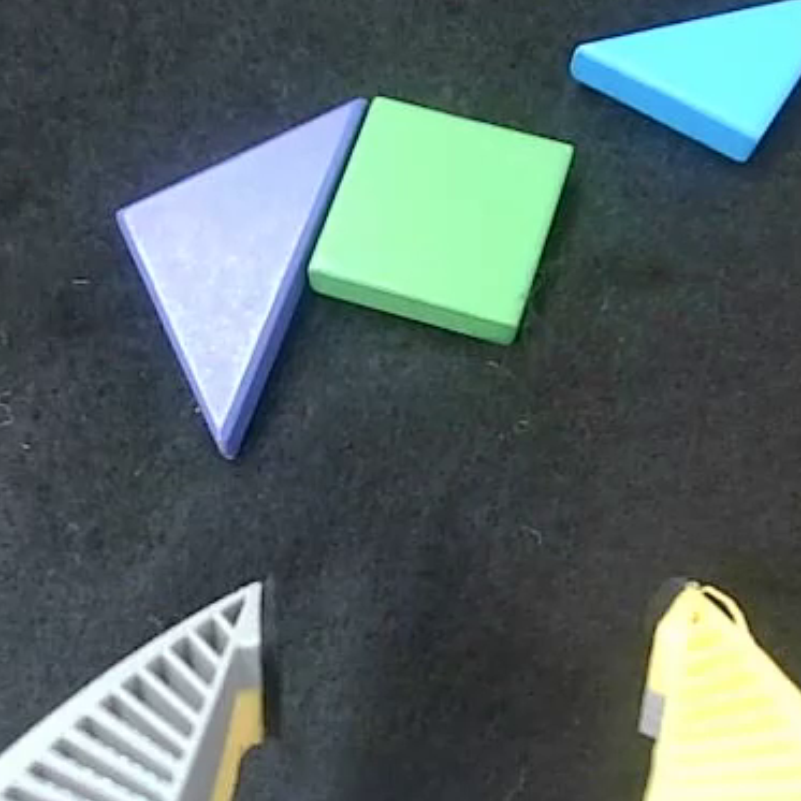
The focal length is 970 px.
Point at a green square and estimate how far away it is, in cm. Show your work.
Location: (439, 215)
Opposite edges: (339, 188), (543, 247)
Span in pixels = sqrt((543 - 339)^2 + (247 - 188)^2) = 212 px
Real span: about 3.6 cm
Distance from the camera = focal length * real span / span in pixels = 970 * 3.6 / 212 = 16.5 cm
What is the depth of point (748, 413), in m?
0.165
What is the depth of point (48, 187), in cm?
18.2
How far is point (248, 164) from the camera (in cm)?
17.4
